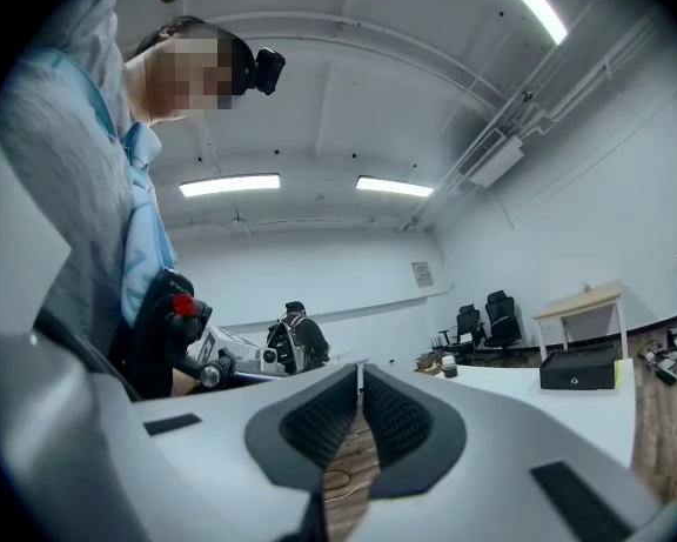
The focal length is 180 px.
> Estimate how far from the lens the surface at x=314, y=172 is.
In this image, the depth of the surface at x=314, y=172 is roughly 2.31 m.
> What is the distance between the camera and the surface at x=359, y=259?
The depth of the surface at x=359, y=259 is 3.49 m.
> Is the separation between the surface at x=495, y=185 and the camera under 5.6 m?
Yes.
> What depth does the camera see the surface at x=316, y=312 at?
The z-distance from the camera to the surface at x=316, y=312 is 3.03 m.
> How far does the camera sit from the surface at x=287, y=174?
Seen from the camera, the surface at x=287, y=174 lies at a depth of 2.28 m.
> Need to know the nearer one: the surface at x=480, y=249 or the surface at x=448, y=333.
In the depth comparison of the surface at x=480, y=249 and the surface at x=448, y=333, the closer one is the surface at x=480, y=249.
